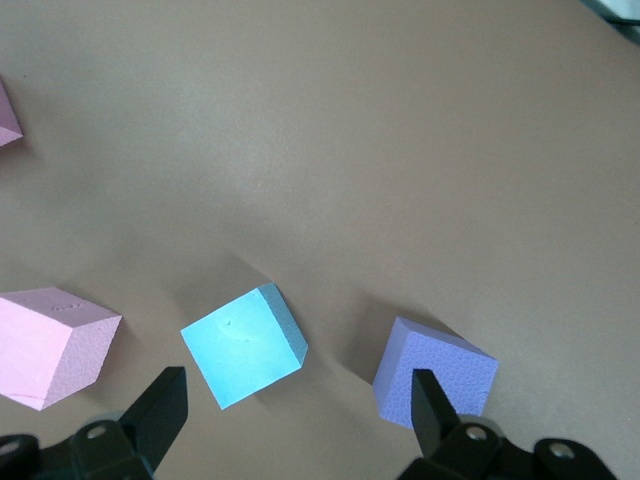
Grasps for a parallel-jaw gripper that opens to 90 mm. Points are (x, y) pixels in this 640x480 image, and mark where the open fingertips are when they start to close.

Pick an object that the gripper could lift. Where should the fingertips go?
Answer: [[197, 311], [309, 361]]

